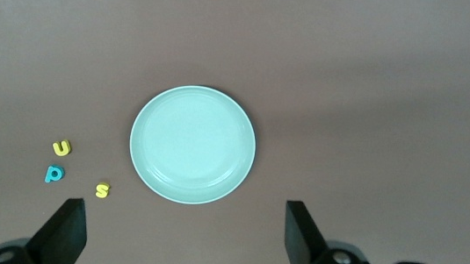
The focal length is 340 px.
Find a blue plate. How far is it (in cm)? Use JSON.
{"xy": [192, 144], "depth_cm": 55.7}
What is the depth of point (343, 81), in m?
0.538
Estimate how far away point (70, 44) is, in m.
0.530
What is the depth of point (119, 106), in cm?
54.9
